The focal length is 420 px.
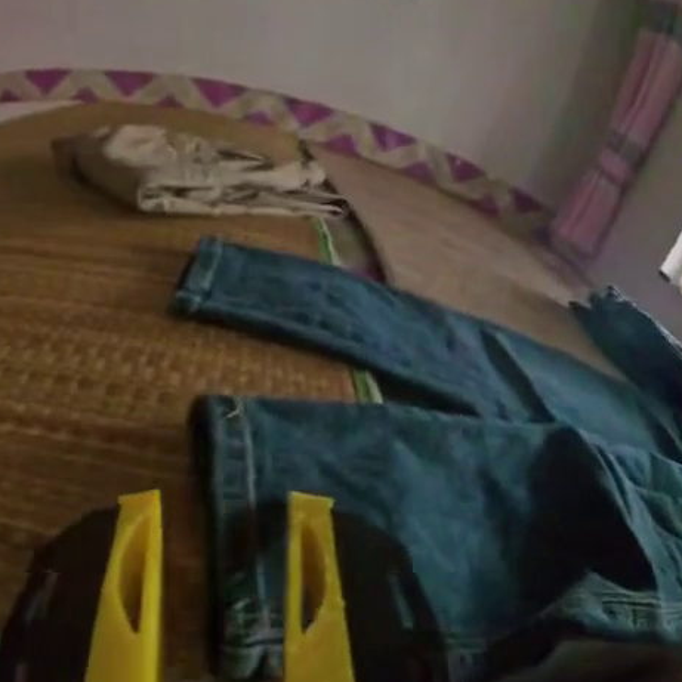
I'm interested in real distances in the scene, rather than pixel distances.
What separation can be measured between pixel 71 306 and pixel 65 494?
22.5 cm

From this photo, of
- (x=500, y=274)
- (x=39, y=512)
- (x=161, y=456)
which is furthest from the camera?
(x=500, y=274)

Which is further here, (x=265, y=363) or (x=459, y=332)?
(x=459, y=332)

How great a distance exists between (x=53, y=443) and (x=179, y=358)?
14.1 cm

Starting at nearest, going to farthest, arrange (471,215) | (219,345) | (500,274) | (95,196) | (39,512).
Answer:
(39,512)
(219,345)
(95,196)
(500,274)
(471,215)

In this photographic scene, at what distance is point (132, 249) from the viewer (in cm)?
49.7

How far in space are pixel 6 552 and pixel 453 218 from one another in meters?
1.76

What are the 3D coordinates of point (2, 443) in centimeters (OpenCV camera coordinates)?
(-23.2, 5.5, 22.0)

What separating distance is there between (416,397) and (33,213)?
0.58 metres

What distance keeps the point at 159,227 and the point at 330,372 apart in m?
0.34

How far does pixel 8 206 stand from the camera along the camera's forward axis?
1.693 ft

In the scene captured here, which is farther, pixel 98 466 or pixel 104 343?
pixel 104 343

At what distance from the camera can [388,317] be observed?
0.59m

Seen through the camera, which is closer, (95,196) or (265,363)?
(265,363)

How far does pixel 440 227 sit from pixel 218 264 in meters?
1.02

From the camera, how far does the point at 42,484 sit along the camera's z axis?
21.1 centimetres

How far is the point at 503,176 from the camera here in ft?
8.65

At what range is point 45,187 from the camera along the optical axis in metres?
0.61

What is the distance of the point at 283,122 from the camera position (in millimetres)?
2270

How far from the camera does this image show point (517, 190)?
2692 mm

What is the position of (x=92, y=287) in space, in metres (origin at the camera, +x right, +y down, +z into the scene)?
(-0.256, -0.072, 0.404)

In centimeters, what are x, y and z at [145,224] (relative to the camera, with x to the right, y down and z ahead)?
(-26.6, -18.4, 57.0)

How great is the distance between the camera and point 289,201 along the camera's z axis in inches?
31.19
